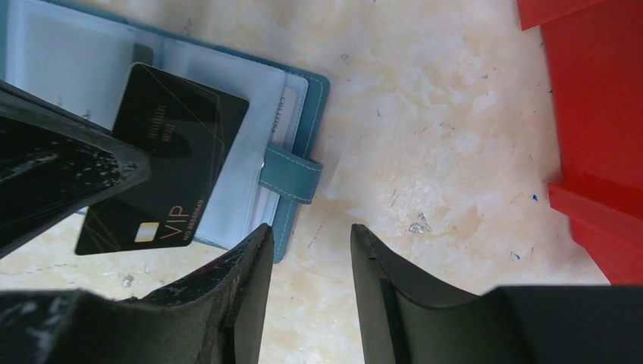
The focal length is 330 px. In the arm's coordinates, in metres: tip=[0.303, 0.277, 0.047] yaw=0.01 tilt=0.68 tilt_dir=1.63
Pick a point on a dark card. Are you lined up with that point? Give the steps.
Dark card: at (180, 119)
Going straight down, the gripper lands at: (316, 211)
Gap right in the picture ≈ -0.058 m
Gap up in the picture ≈ 0.049 m
Picture right, in the arm's axes = (cos(yaw), sin(yaw)) = (cos(0.01), sin(0.01)) = (1.000, 0.010)
Picture up, in the arm's axes = (-sin(yaw), cos(yaw)) = (-0.010, 1.000)
Move = gap right × picture right + gap up × picture up = -0.058 × (1.000, 0.010) + 0.049 × (-0.010, 1.000) = (-0.058, 0.048) m
Target = tip + move = (0.303, 0.277) + (-0.058, 0.048) = (0.245, 0.325) m
Length of the move = √((-0.058)² + 0.048²) = 0.075 m
Lined up (within 0.02 m)? 0.075 ≥ 0.02, so no
